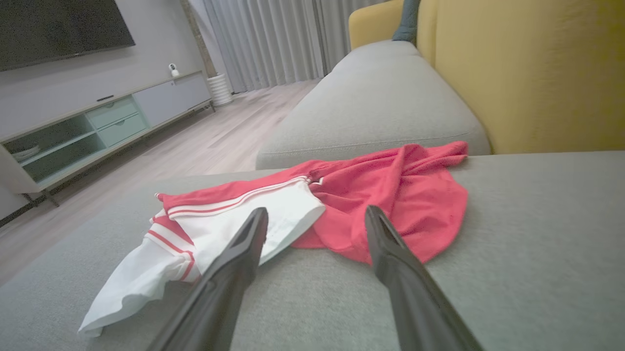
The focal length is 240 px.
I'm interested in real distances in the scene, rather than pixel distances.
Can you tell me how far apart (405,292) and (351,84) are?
96.6 cm

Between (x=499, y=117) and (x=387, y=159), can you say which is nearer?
(x=387, y=159)

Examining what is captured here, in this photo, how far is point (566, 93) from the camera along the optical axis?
34.8cm

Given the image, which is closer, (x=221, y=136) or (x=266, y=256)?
(x=266, y=256)

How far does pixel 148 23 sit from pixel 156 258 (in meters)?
3.374

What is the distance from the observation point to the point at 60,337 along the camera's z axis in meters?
0.225

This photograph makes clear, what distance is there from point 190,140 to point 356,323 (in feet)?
7.882

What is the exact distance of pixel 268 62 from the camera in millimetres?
3572

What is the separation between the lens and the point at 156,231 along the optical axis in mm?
251

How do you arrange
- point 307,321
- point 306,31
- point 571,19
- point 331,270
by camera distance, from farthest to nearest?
point 306,31, point 571,19, point 331,270, point 307,321

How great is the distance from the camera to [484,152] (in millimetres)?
495

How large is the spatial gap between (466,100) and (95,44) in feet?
9.283

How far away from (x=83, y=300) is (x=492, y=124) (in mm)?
743

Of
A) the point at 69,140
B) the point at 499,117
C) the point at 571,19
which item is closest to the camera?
the point at 571,19

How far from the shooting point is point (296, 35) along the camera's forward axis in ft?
10.754

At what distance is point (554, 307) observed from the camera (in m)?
0.150

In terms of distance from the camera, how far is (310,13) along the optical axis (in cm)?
307.2

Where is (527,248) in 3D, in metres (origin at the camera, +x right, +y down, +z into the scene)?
(0.173, 0.043, 0.188)

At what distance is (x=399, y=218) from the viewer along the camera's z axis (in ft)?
0.768

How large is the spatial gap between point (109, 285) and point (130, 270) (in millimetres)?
23

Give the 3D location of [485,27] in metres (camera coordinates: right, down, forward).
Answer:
(0.402, -0.394, 0.541)

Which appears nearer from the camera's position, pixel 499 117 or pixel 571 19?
pixel 571 19

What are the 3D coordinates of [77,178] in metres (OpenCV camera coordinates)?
(-2.021, -0.147, 1.991)
